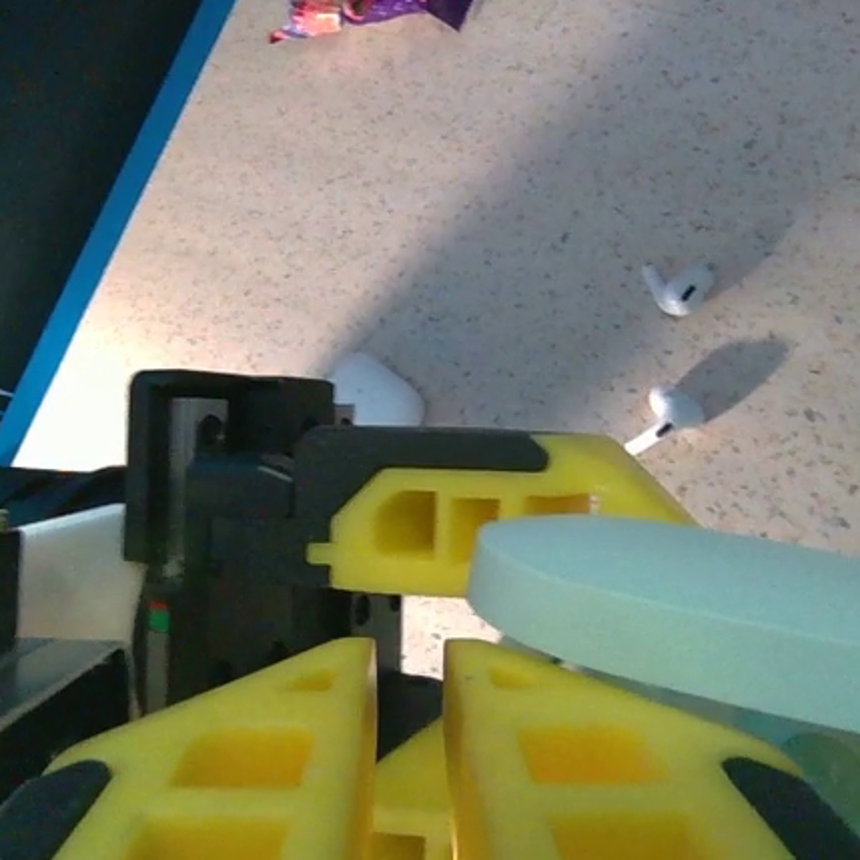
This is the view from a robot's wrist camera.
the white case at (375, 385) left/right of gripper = left
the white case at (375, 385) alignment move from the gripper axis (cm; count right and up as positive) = [-1, -10]
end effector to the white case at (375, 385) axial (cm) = 28
